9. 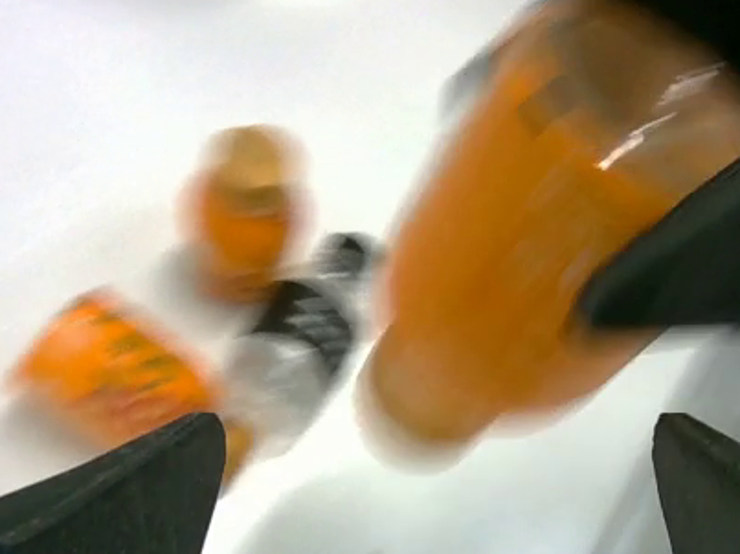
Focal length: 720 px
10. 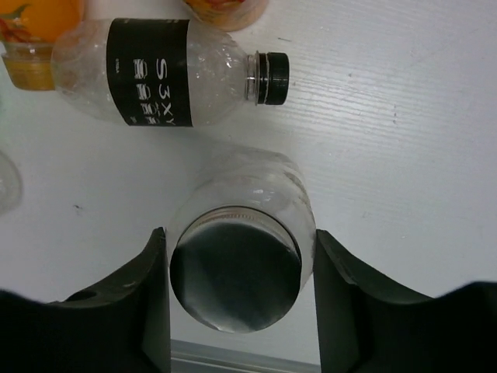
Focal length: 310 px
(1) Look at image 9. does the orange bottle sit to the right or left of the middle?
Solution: left
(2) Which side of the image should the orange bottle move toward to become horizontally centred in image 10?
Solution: right
